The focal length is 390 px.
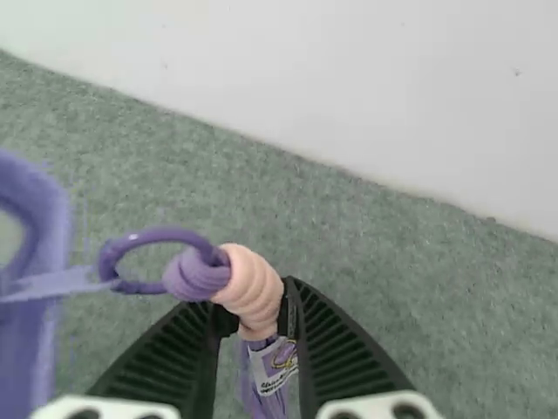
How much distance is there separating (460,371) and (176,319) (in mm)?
239

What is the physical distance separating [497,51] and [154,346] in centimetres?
24.3

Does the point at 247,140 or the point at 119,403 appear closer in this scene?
the point at 119,403

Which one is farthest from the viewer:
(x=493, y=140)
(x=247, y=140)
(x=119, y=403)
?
(x=247, y=140)

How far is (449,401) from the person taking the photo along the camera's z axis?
25.9cm

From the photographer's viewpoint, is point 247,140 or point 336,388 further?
point 247,140

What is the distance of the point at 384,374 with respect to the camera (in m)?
0.084

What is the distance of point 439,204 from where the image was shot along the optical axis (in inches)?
13.41

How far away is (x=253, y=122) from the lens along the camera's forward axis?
1.076ft

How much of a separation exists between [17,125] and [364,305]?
295mm

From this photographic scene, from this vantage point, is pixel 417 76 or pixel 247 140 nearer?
pixel 417 76

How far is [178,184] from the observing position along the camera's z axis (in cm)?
30.3

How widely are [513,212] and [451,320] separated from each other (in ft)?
0.382

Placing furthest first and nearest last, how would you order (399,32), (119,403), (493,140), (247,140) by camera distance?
(247,140), (493,140), (399,32), (119,403)

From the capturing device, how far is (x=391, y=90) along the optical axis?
270mm

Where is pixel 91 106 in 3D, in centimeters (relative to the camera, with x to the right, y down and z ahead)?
(-16.1, -8.5, 32.4)

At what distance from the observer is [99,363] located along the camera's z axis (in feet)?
0.759

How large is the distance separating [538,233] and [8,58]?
18.87 inches

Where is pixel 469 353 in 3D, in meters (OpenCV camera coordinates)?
(0.129, 0.101, 0.278)

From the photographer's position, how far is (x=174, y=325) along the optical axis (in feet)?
0.325

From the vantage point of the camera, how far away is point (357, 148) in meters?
0.322

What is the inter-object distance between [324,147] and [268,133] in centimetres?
4.9

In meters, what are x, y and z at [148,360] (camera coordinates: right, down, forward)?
(-0.031, 0.033, 0.087)
